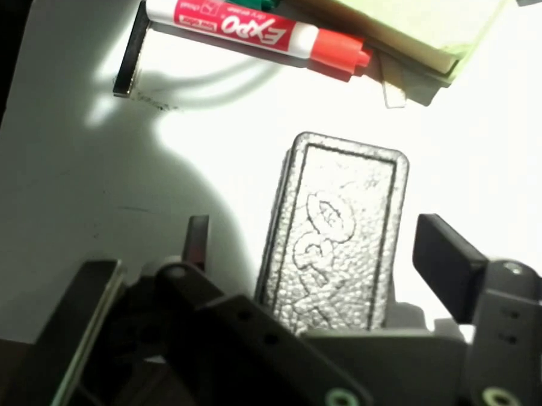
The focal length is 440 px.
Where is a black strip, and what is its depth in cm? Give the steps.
Position in the image: (131, 50)
Edge pixels: (120, 96), (146, 2)
Span in the image = √((146 - 120)² + (96 - 2)²) = 98 px
Actual span ≈ 5.3 cm
Depth = focal length · actual span / span in the image = 440 · 5.3 / 98 = 23.8 cm
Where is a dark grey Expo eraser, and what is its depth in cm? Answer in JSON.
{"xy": [341, 231], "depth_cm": 20.5}
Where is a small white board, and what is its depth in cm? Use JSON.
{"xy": [64, 183], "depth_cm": 23.3}
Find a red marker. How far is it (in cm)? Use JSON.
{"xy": [245, 23], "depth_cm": 21.8}
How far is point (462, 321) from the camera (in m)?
0.135
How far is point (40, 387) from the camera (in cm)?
7.8
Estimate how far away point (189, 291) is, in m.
0.106
